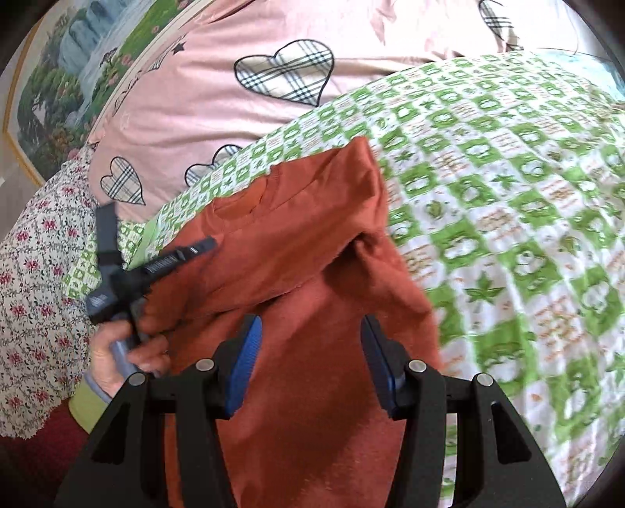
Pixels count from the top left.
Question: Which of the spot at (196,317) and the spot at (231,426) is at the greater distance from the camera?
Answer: the spot at (196,317)

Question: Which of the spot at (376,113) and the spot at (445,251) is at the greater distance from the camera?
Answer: the spot at (376,113)

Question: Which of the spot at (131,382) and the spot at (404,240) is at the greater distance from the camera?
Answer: the spot at (404,240)

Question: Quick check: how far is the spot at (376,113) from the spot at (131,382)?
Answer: approximately 0.396 metres

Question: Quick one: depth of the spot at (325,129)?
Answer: approximately 0.371 metres

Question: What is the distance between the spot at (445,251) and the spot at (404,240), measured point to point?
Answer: approximately 0.038 metres

